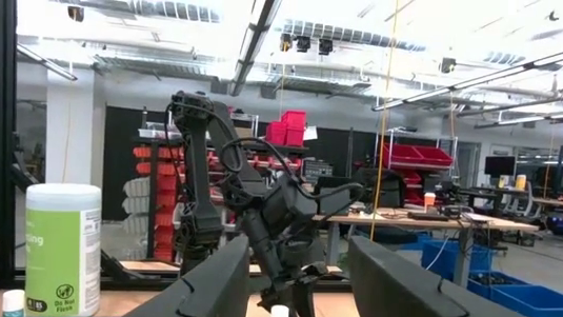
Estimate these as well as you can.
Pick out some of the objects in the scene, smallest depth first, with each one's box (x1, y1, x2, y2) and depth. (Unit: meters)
1. wooden desk: [120, 261, 342, 274]; 0.789 m
2. red plastic bin: [285, 128, 304, 146]; 2.340 m
3. red plastic bin: [281, 111, 306, 130]; 2.340 m
4. red plastic bin: [266, 121, 287, 145]; 2.342 m
5. wooden desk: [326, 209, 538, 288]; 2.390 m
6. blue plastic bin: [421, 240, 492, 280]; 3.015 m
7. blue plastic bin: [400, 232, 431, 251]; 3.285 m
8. red plastic bin: [383, 144, 423, 167]; 4.758 m
9. red plastic bin: [414, 146, 454, 167]; 4.802 m
10. black computer monitor: [484, 156, 516, 177]; 4.805 m

